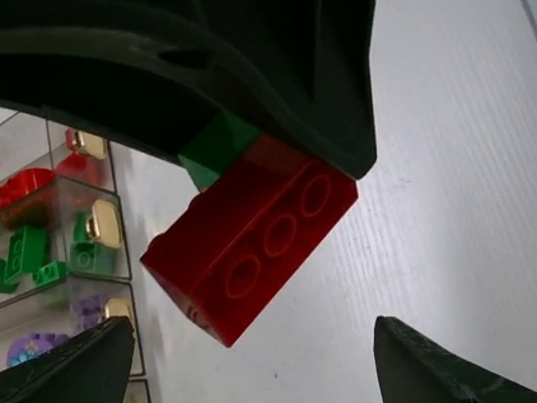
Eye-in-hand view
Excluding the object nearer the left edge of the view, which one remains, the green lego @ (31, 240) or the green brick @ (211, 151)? the green brick
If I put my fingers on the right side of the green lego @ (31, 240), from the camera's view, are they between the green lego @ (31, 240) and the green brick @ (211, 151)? yes
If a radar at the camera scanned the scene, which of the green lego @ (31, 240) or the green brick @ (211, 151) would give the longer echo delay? the green lego
